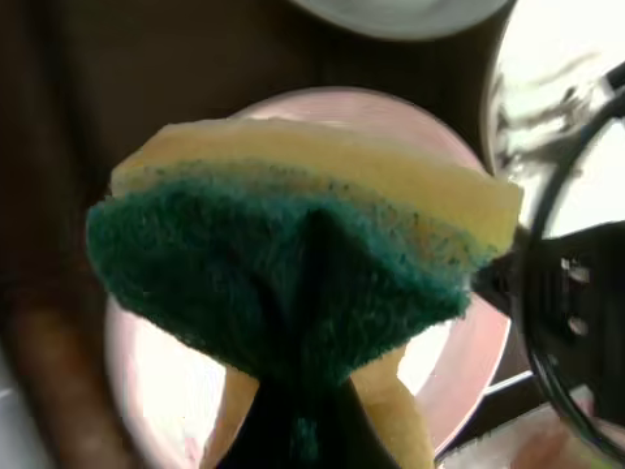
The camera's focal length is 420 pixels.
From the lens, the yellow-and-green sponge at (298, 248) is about 7.8 centimetres away.
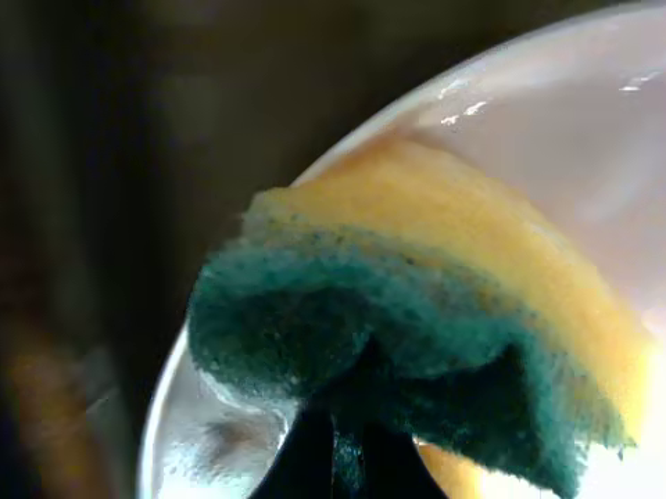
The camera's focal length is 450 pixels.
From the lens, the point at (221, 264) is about 8.5 centimetres away.
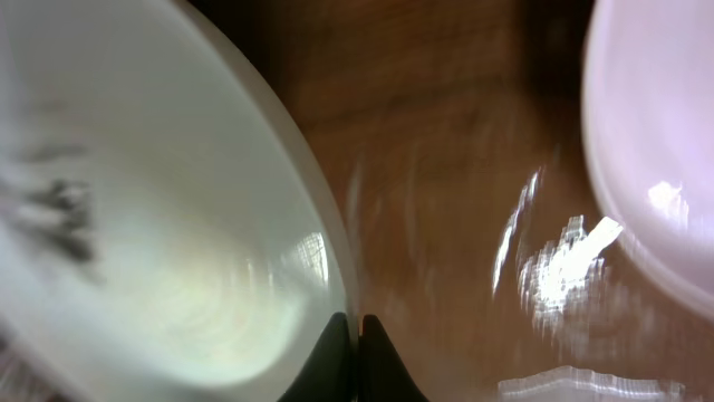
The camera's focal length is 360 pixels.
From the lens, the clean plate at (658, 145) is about 11.9 centimetres away.
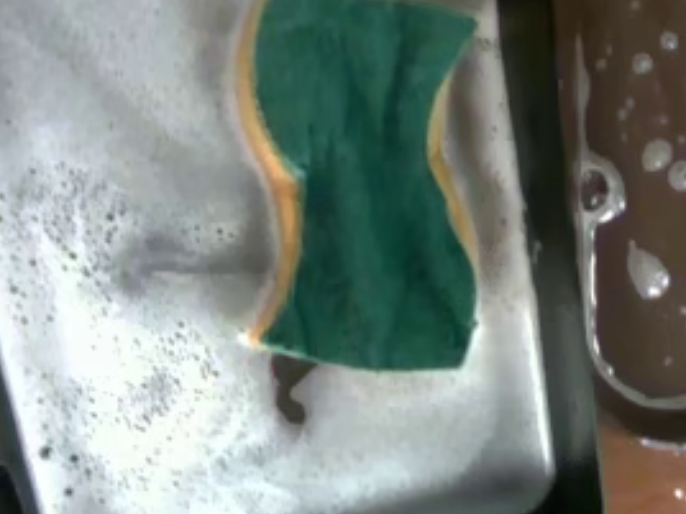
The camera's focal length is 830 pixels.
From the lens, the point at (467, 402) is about 29.2 centimetres away.
